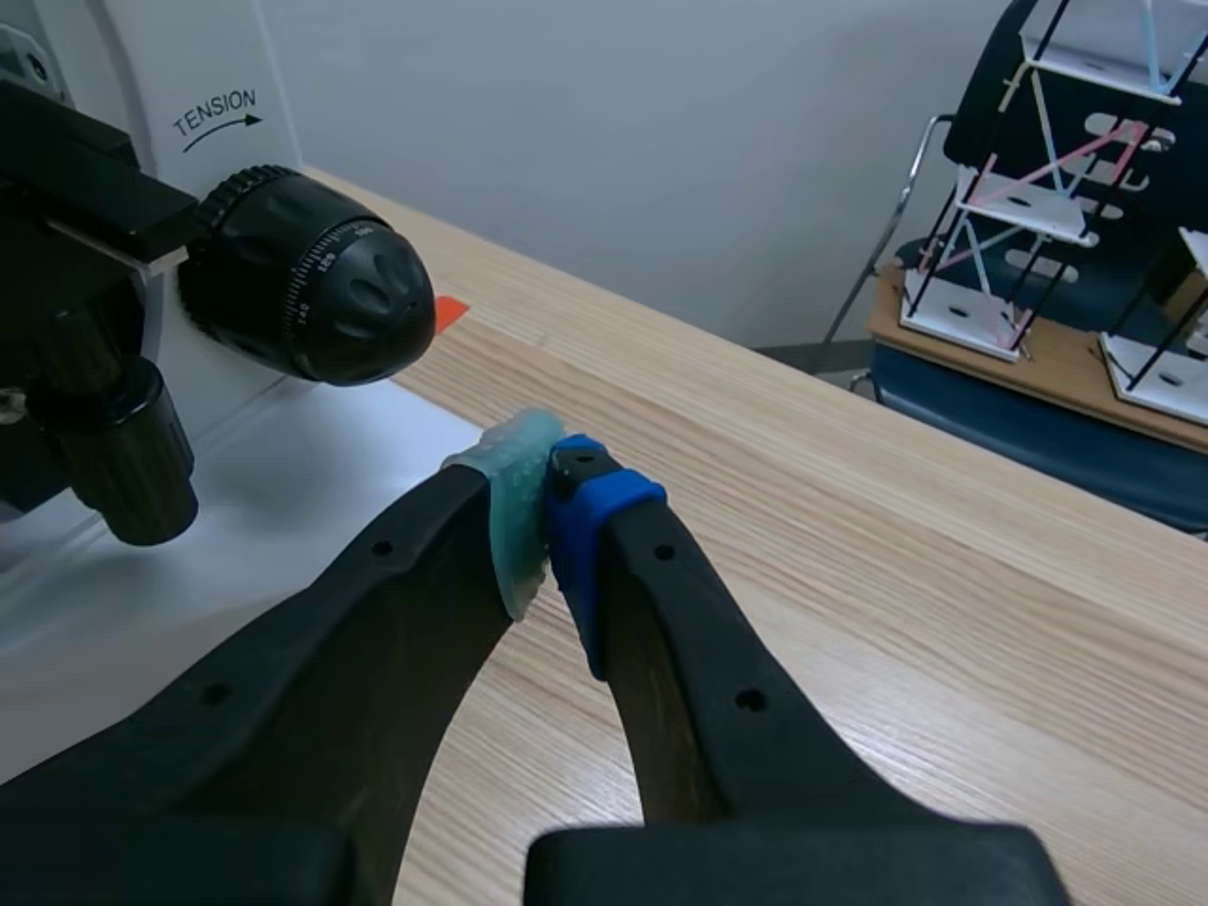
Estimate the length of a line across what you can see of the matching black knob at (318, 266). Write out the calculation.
True size ~ 5.3 cm
Edge pixels: (268, 364), (353, 200)
Size in the image = sqrt((353 - 268)**2 + (364 - 200)**2) = 185 px
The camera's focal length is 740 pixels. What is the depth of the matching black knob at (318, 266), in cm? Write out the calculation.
Distance from the camera = focal length * true size / size in the image = 740 * 5.3 / 185 = 21.2 cm
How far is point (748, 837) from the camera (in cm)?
4.5
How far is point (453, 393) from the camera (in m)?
0.379
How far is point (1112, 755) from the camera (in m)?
0.286
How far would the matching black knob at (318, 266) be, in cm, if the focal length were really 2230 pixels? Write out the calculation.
Distance from the camera = focal length * true size / size in the image = 2230 * 5.3 / 185 = 63.9 cm
